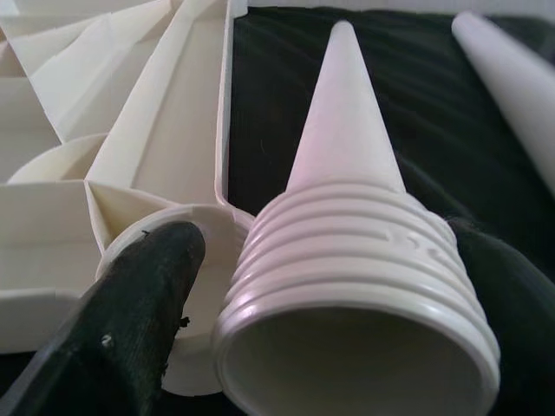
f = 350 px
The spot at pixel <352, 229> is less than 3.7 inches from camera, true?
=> yes
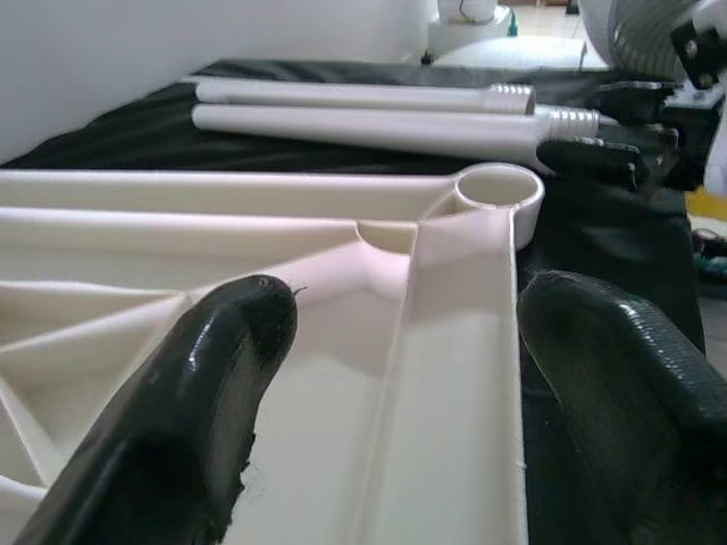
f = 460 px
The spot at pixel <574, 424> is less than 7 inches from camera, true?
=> yes
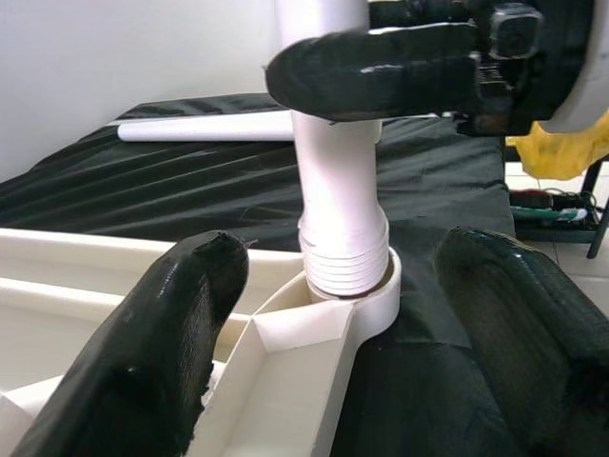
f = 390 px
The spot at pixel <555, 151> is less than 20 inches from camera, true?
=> no
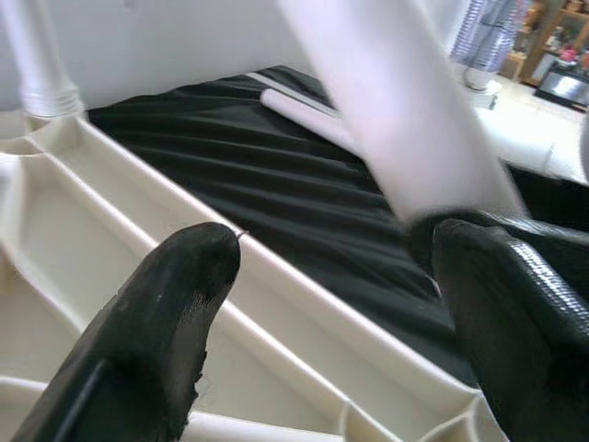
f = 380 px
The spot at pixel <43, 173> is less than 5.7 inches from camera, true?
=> no
